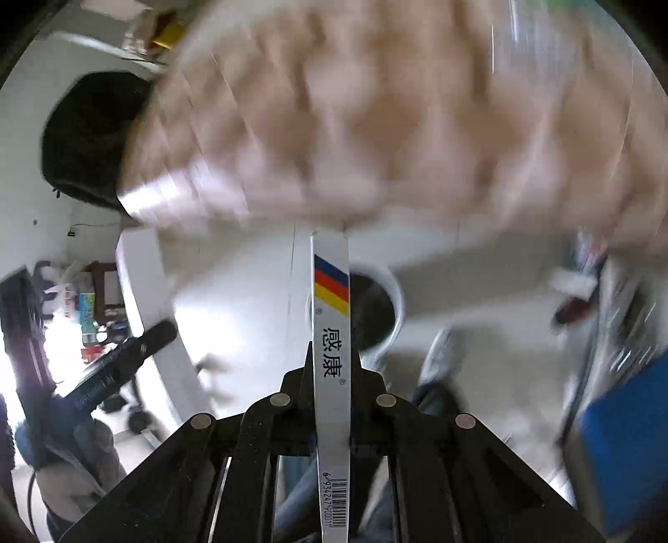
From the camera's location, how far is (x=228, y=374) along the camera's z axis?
119.2cm

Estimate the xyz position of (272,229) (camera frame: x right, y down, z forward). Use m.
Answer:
(-0.248, -0.227, 1.054)

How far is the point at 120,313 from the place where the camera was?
5.468ft

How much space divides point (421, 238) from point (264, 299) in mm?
677

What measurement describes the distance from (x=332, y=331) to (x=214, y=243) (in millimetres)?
1271

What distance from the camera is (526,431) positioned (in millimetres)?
679

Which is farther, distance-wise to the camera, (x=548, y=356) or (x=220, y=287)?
(x=220, y=287)

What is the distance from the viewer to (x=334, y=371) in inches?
3.08

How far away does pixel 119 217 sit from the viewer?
163.8 centimetres

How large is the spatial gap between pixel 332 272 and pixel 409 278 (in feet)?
2.688

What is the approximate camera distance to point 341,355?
0.079m

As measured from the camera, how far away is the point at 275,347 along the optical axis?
3.506 feet

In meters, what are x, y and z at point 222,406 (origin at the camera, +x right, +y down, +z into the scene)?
(-0.606, 0.681, 1.231)

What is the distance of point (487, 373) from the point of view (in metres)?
0.757

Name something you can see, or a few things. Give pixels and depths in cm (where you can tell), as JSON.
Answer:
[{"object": "dark coat", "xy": [88, 134]}, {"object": "thin white medicine box", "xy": [331, 318], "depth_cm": 8.0}]

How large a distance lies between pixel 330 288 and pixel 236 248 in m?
1.149

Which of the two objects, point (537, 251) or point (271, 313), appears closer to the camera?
point (537, 251)
